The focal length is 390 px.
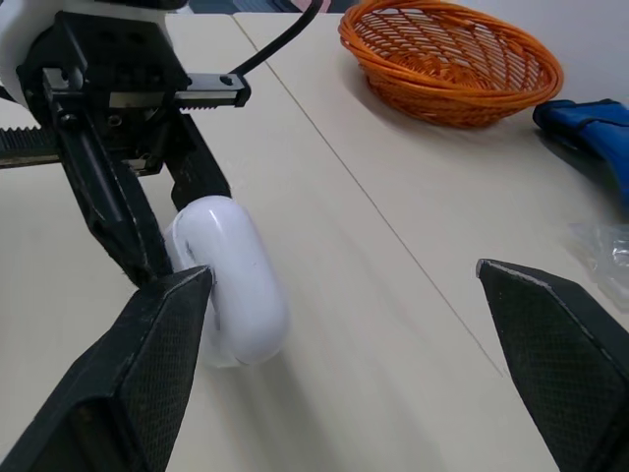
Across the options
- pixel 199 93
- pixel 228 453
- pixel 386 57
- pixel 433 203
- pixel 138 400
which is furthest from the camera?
pixel 386 57

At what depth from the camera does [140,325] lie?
67 mm

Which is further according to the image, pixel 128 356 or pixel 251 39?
pixel 251 39

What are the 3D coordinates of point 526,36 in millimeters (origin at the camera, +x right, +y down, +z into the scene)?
(271, -262, 494)

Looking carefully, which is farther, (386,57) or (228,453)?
(386,57)

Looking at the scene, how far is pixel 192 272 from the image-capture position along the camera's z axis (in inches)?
3.67

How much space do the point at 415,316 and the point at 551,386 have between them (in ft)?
0.712

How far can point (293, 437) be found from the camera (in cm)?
21.7

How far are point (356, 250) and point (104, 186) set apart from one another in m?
0.226

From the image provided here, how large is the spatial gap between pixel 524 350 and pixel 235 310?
0.237ft

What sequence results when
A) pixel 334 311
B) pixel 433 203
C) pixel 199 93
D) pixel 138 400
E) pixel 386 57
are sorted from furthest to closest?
pixel 386 57
pixel 433 203
pixel 334 311
pixel 199 93
pixel 138 400

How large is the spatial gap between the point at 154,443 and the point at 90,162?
0.282 feet

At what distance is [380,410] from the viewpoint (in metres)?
0.235

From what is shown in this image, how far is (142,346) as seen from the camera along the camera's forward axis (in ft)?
0.209

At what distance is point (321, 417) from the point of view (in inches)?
8.93

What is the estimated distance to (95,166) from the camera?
115 mm

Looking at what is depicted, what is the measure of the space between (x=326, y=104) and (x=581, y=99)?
1.132 ft

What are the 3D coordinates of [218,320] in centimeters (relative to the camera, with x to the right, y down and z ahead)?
(-2.8, 2.3, 11.0)

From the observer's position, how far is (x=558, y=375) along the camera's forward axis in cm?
7.1

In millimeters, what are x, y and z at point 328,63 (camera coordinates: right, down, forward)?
(16, -234, 512)

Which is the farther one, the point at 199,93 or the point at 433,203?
the point at 433,203

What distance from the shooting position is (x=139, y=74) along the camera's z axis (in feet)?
0.429

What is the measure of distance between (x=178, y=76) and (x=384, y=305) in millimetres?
209
